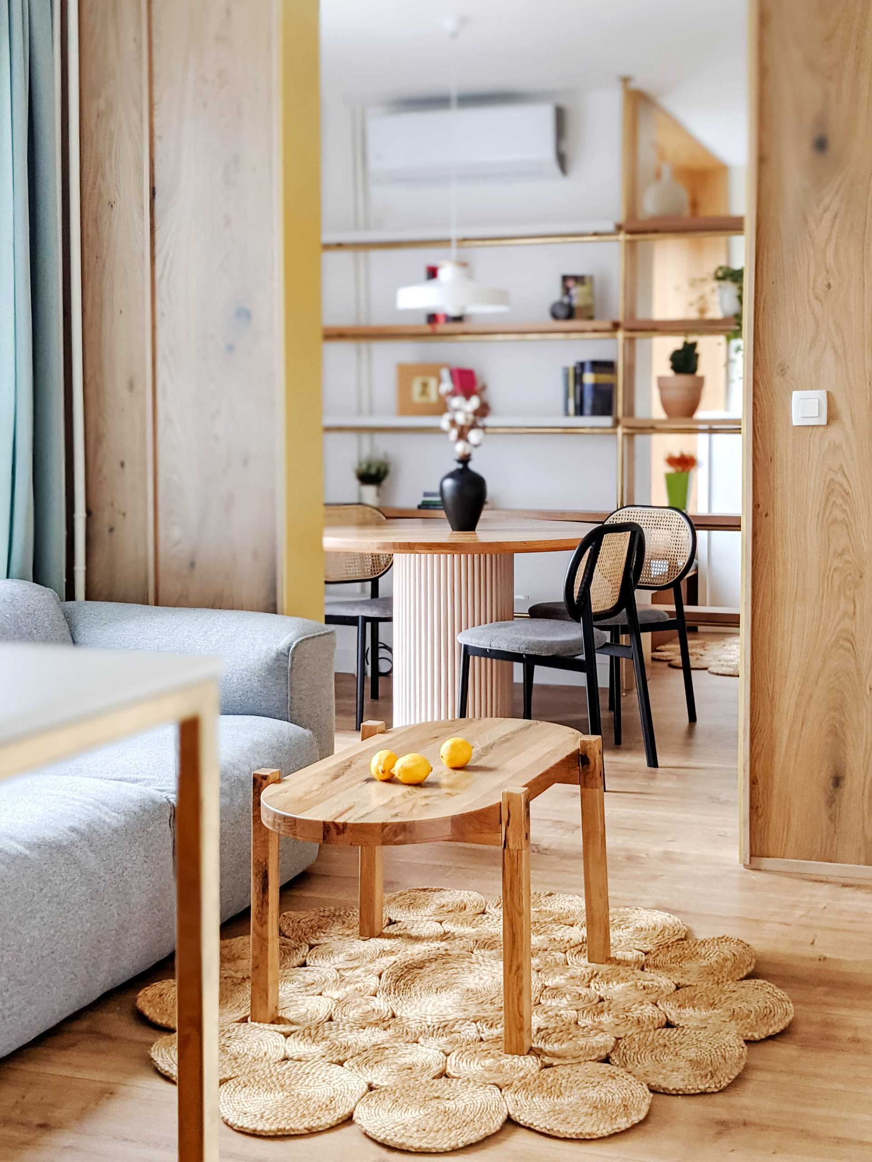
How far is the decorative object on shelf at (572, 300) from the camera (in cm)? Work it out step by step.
Edges: (571, 274), (571, 319)
Physical size ≈ 21.7 cm
Size in pixels = 319 - 274 = 45 px
Focal length ≈ 1270 px
Depth = focal length · physical size / size in pixels = 1270 · 21.7 / 45 = 612.4 cm
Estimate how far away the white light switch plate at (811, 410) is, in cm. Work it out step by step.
Edges: (809, 390), (809, 425)
Physical size ≈ 8.4 cm
Size in pixels = 425 - 390 = 35 px
Depth = focal length · physical size / size in pixels = 1270 · 8.4 / 35 = 304.8 cm
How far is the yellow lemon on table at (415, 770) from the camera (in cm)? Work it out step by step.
Edges: (393, 769), (432, 769)
Physical size ≈ 6.8 cm
Size in pixels = 432 - 393 = 39 px
Depth = focal length · physical size / size in pixels = 1270 · 6.8 / 39 = 221.4 cm
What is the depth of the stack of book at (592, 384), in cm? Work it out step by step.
Edges: (589, 360), (589, 416)
Physical size ≈ 27.1 cm
Size in pixels = 416 - 360 = 56 px
Depth = focal length · physical size / size in pixels = 1270 · 27.1 / 56 = 614.6 cm
